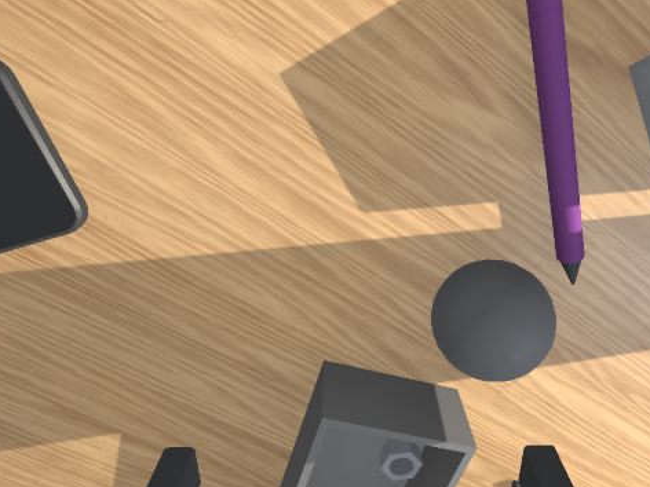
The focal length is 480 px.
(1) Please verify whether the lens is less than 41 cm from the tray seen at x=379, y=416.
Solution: Yes
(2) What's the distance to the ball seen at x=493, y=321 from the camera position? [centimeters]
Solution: Roughly 17.3 cm.
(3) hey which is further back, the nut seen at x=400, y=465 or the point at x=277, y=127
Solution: I think the nut seen at x=400, y=465.
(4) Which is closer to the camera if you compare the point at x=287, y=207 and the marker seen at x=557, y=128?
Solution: Closer: the marker seen at x=557, y=128
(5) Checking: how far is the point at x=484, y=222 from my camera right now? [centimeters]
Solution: It's 20.6 cm away.
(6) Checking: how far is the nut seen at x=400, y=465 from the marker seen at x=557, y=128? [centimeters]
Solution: Roughly 18.8 cm.
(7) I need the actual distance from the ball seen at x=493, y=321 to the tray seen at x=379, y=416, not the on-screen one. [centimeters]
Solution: Looks like 7.3 cm.
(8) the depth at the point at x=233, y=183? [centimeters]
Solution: It's about 20.1 cm away.
